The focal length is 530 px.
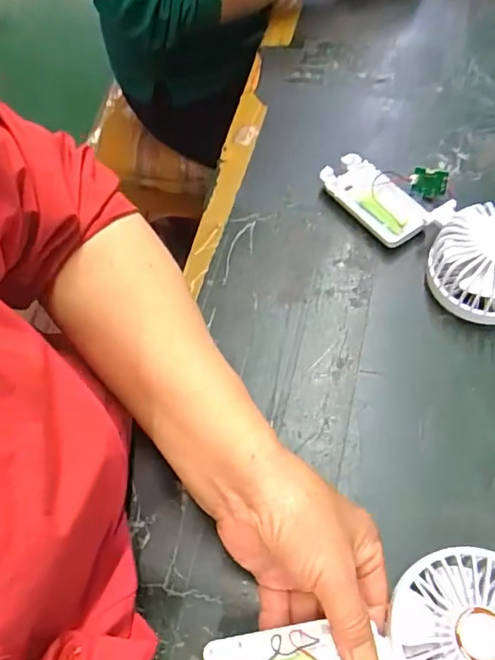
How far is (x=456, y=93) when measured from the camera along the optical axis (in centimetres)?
51.3

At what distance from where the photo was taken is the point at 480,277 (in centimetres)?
36.9

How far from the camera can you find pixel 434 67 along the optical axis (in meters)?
0.533

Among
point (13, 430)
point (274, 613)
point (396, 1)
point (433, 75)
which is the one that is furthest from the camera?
point (396, 1)

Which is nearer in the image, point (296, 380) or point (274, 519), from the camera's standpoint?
point (274, 519)

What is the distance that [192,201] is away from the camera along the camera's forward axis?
81.8 centimetres

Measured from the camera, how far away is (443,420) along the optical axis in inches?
14.05

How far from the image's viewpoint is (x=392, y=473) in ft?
1.123

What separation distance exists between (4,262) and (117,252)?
6.2cm

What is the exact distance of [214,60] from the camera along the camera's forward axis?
643mm

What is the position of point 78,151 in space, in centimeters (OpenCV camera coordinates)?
(-9.2, -9.6, 30.4)

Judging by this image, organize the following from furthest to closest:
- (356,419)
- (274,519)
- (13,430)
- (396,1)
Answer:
(396,1)
(356,419)
(274,519)
(13,430)

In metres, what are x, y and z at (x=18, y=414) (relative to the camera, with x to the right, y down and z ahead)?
(-0.081, 0.030, 0.190)

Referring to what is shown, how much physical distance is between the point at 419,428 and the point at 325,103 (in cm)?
32.8

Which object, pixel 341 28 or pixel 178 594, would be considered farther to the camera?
pixel 341 28

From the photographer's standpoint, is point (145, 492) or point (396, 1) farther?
point (396, 1)

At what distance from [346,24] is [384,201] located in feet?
0.815

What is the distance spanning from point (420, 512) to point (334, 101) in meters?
0.382

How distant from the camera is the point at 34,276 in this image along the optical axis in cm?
28.9

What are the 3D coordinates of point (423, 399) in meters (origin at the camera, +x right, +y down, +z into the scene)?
(0.123, 0.049, 0.365)

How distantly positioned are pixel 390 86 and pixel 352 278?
0.728ft

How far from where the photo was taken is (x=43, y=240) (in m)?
0.280

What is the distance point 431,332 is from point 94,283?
0.240 meters
